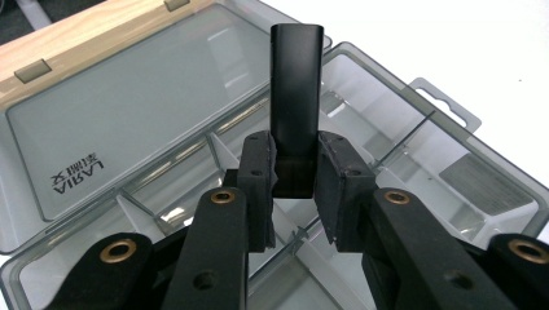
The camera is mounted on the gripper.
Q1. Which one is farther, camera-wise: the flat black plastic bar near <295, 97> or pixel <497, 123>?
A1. pixel <497, 123>

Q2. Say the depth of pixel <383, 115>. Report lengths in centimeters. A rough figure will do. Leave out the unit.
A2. 17

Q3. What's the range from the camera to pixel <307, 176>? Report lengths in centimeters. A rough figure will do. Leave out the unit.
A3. 9

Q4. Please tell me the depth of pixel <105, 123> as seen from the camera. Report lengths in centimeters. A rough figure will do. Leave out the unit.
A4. 18

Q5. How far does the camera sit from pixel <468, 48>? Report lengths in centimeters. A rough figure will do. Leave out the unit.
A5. 22

